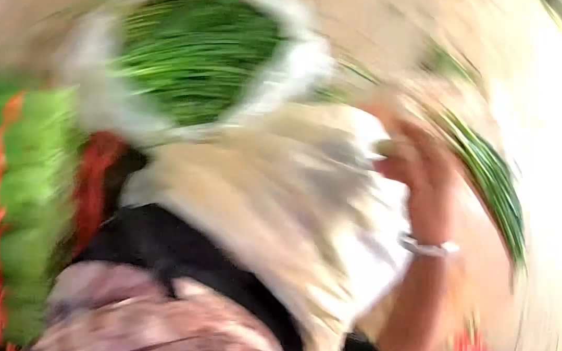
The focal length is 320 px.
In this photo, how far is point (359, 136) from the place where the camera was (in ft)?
1.234

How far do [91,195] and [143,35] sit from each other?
419 millimetres

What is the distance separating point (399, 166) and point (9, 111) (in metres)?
0.623

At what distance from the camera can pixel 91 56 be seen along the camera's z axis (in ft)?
2.131

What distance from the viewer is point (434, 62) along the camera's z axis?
1200mm

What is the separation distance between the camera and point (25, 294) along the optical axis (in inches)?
14.82

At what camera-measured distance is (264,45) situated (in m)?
0.771

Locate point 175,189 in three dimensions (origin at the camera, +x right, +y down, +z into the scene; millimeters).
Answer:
(-126, 17, 370)

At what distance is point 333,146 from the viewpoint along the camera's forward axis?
384 mm

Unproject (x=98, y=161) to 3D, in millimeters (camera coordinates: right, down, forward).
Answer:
(-401, -40, 626)

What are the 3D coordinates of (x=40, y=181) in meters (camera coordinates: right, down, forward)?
(-0.389, 0.001, 0.414)

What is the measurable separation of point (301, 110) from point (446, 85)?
42.9 cm

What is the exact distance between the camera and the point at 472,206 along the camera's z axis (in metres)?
0.580

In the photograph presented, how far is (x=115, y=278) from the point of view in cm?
27.9

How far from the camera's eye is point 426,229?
299 mm
